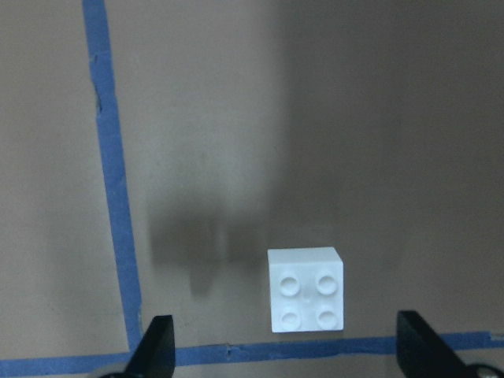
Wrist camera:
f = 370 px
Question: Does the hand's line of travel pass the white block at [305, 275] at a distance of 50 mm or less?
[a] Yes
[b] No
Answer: [a] Yes

